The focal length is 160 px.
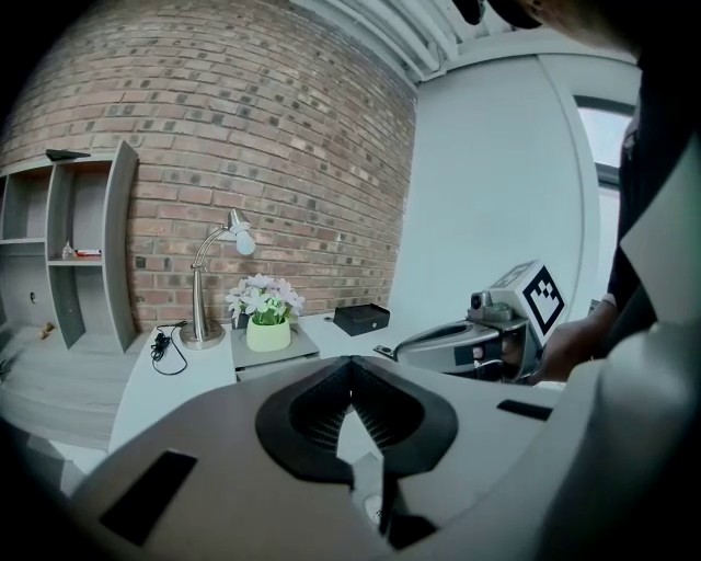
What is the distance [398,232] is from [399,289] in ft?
1.321

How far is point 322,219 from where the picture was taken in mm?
728

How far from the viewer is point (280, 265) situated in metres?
0.660

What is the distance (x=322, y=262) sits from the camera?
78.3 cm

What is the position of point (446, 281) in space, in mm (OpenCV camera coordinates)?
(595, 20, 909)

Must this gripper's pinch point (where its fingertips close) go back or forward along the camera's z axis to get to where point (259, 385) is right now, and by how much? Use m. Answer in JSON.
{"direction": "back", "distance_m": 0.043}

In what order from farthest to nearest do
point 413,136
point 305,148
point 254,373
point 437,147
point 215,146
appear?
point 413,136 → point 437,147 → point 305,148 → point 215,146 → point 254,373

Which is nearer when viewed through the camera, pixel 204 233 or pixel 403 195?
pixel 204 233

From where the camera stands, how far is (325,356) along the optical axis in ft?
1.685

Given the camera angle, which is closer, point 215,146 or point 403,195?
point 215,146

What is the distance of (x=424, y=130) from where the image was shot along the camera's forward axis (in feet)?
3.080

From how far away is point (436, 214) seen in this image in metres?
0.945

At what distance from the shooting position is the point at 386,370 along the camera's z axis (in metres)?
0.084

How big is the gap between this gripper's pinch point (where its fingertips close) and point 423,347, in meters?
0.069

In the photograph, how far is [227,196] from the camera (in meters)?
0.470

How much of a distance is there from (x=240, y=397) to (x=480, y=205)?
45.53 inches

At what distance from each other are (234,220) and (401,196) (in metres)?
1.026

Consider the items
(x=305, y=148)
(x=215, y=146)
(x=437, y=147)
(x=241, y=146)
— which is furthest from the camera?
(x=437, y=147)

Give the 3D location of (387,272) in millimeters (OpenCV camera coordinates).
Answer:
(274, -38, 1121)

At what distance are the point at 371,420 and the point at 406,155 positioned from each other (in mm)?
1385

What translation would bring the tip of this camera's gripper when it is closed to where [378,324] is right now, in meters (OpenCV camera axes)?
(0.140, 0.171, 0.653)

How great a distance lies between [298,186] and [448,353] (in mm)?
725

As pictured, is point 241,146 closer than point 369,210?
Yes

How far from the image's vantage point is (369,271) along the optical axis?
1.003 m

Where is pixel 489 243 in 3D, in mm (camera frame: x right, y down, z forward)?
(768, -185, 729)

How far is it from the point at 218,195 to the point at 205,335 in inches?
18.57

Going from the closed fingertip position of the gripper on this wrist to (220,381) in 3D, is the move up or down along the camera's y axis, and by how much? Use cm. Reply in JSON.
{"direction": "down", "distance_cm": 20.3}
